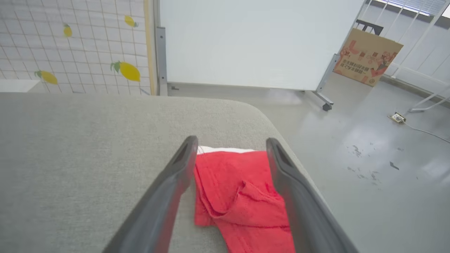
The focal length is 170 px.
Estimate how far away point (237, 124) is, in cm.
37.5
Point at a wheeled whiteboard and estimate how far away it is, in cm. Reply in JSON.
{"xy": [253, 42], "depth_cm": 99.6}
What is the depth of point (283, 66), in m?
1.138
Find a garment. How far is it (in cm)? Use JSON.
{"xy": [235, 190], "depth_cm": 20.4}
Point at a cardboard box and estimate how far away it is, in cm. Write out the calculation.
Position in the image: (367, 56)
Opposite edges: (359, 81), (376, 35)
Size in the image = sqrt((376 - 359)^2 + (81 - 35)^2) = 49 px
Real size ≈ 49.8 cm
Distance from the camera = focal length * real size / size in the image = 170 * 49.8 / 49 = 172.8 cm
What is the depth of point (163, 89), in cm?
95.9
